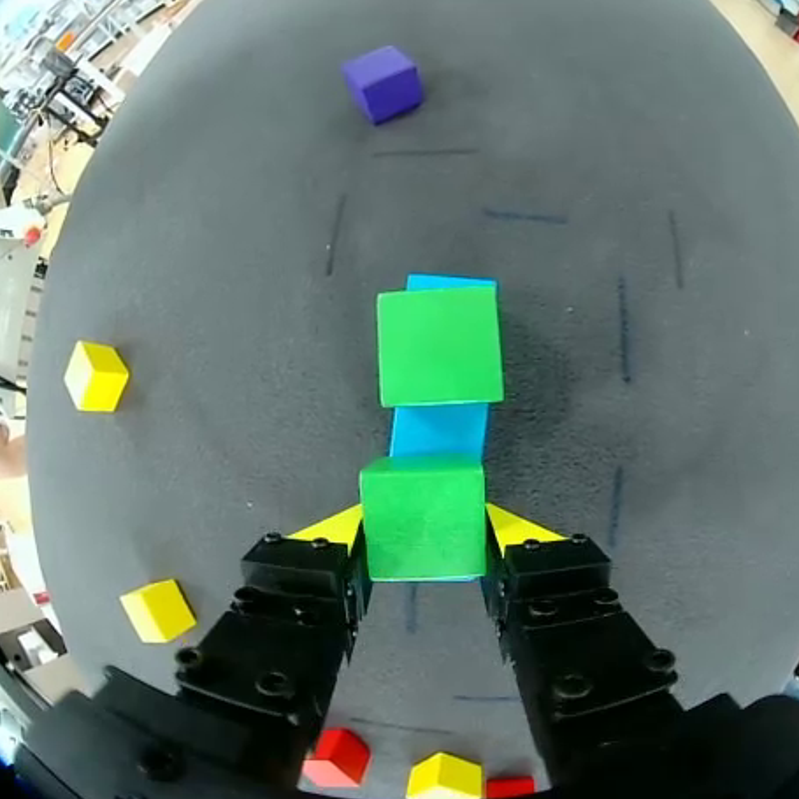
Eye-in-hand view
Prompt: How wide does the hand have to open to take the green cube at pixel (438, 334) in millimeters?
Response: 30

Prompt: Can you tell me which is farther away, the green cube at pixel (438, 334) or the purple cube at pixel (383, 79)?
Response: purple cube

